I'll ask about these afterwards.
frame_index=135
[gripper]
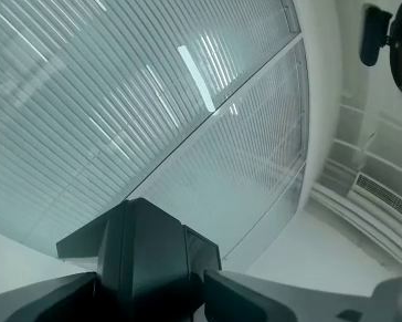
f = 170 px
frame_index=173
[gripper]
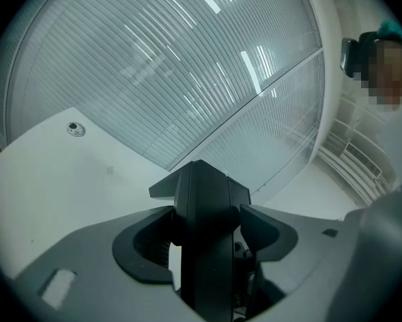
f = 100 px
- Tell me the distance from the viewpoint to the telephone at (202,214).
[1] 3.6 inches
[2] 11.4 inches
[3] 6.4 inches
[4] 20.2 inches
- 1
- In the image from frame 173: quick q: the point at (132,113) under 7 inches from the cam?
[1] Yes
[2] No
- 2
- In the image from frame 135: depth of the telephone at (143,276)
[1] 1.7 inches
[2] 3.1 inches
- 2
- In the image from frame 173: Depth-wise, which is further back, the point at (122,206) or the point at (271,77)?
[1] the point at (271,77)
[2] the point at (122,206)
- 1
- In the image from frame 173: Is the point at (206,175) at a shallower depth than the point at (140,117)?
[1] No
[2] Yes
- 2
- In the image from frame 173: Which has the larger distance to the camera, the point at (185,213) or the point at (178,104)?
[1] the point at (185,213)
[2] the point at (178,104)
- 2
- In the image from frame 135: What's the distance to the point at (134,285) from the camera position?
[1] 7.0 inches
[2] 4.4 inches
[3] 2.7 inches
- 3
